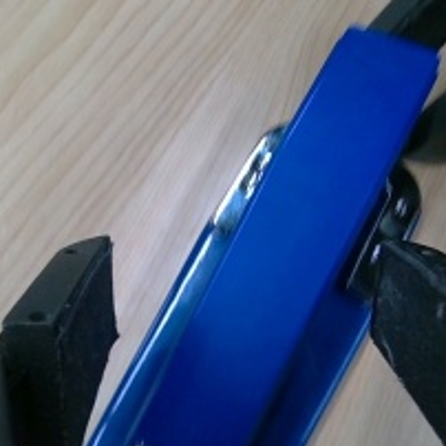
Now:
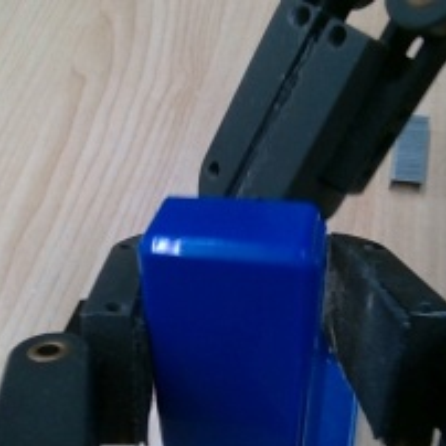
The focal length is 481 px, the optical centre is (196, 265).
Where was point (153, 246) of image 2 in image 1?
moved
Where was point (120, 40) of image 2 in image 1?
out of view
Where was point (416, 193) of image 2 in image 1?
out of view
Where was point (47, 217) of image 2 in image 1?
[66, 56]
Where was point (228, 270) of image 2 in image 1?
moved
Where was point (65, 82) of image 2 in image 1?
out of view
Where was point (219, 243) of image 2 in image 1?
moved
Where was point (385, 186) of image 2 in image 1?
out of view
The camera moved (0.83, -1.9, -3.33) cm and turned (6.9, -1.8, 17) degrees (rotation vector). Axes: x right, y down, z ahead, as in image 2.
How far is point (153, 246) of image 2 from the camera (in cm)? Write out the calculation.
Same point in image 1: it moved, so can't triangulate
Depth ~ 5.8 cm
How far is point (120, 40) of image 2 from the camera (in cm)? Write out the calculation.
Same point in image 1: out of view, so can't triangulate
Depth ~ 28.6 cm
